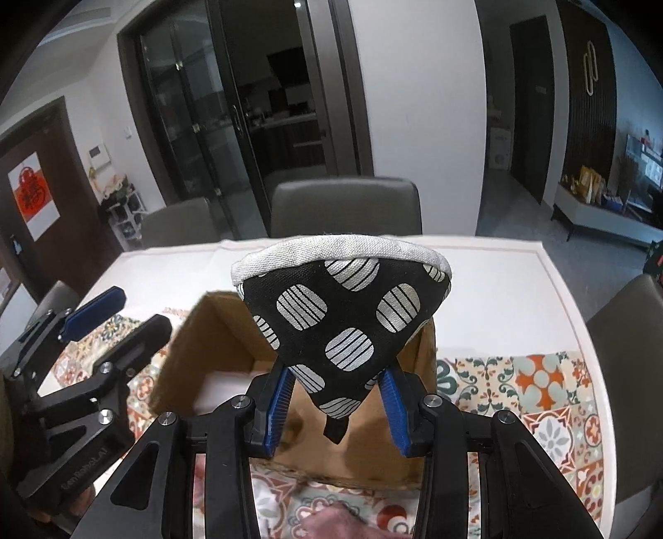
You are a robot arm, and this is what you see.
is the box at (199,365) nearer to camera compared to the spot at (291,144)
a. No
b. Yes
b.
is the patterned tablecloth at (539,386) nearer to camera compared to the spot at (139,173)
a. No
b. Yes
b.
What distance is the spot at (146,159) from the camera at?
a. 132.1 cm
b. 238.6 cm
a.
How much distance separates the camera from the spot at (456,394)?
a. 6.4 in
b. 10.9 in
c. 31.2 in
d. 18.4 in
b.
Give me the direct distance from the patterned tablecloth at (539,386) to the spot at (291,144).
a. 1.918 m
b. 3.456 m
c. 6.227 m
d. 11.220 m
b.
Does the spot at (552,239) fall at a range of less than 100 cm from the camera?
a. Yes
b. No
b.
